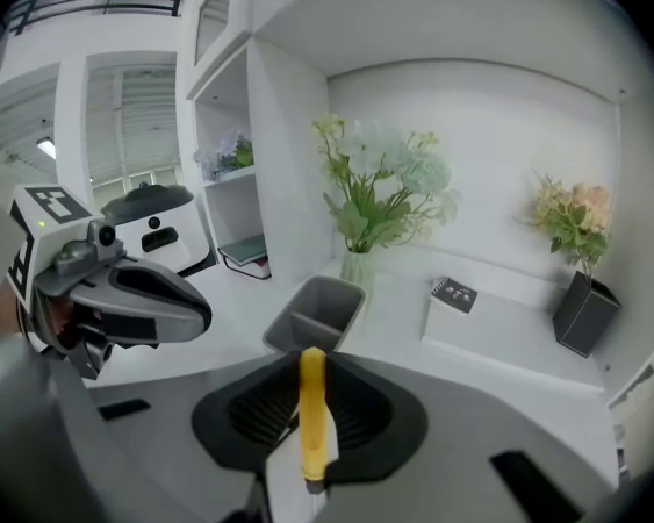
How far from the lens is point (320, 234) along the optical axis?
1.519ft

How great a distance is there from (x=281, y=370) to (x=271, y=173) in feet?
1.013

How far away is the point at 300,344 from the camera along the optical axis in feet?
0.781

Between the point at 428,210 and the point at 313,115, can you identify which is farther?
the point at 313,115

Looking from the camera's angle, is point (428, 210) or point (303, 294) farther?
point (303, 294)

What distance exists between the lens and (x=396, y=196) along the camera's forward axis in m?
0.199

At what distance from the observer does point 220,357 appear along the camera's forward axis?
0.219m

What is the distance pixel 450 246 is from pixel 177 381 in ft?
1.551

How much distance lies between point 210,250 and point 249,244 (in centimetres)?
61.2

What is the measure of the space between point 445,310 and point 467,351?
0.089 m

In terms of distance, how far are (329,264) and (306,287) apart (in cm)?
25.5

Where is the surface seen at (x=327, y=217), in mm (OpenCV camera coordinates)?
(1, -120, 475)

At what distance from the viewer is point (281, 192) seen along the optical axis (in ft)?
1.048

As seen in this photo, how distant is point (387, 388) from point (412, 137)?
21.5cm

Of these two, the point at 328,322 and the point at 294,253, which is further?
the point at 294,253

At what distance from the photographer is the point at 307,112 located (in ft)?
1.030

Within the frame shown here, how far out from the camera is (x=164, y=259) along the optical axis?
2.013 feet

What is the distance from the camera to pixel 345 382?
78 millimetres

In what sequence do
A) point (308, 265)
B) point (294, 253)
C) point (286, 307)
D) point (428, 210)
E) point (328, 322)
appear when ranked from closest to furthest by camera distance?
point (428, 210)
point (286, 307)
point (328, 322)
point (294, 253)
point (308, 265)

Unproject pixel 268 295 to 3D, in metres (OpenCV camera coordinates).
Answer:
(-0.126, 0.074, 0.363)

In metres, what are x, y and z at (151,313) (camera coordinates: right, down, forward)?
(-0.114, 0.033, 0.080)

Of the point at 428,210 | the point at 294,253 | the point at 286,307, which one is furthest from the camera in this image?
the point at 294,253

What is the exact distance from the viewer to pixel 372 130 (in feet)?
0.416
